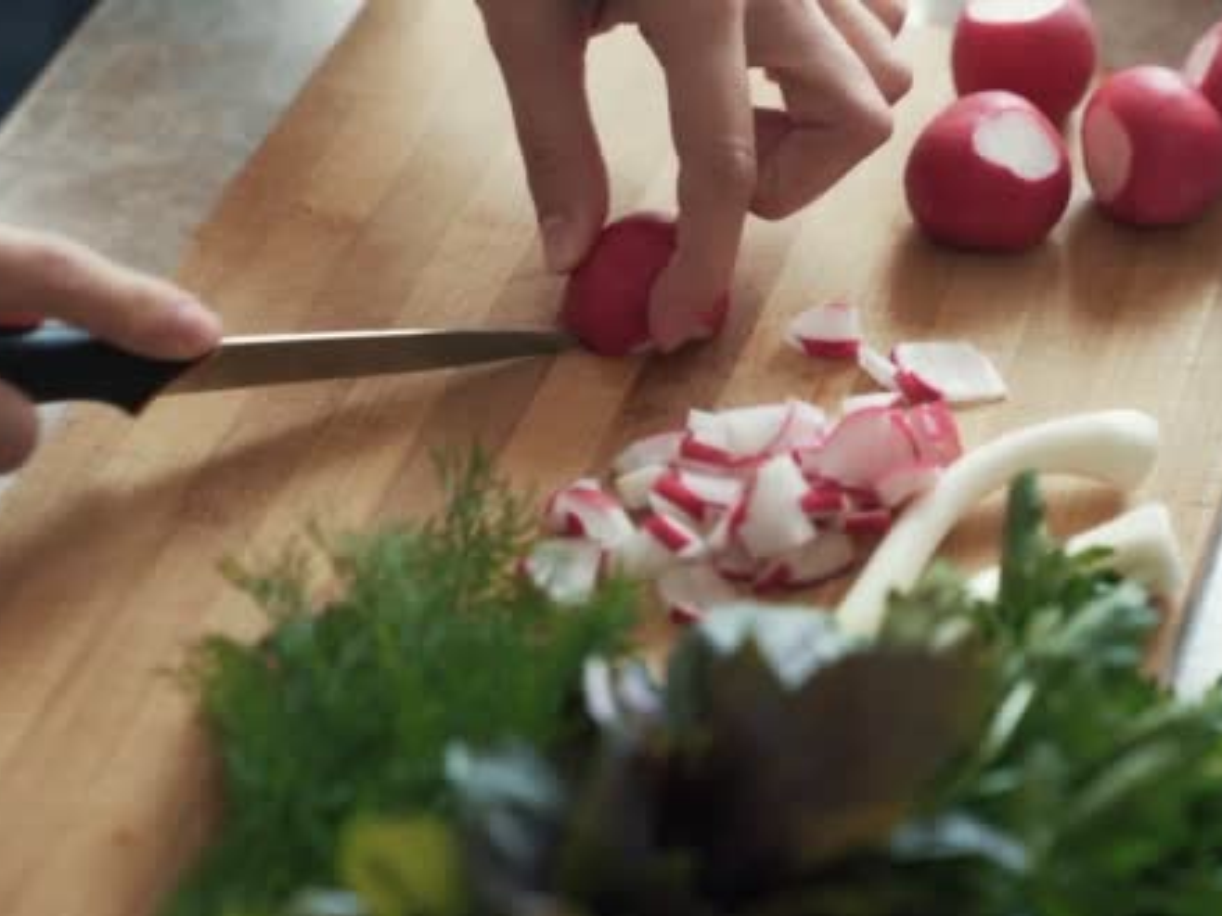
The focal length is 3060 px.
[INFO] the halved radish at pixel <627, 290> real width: 0.040 metres
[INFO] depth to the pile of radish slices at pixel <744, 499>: 0.860 metres
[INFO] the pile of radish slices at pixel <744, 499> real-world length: 0.127 metres
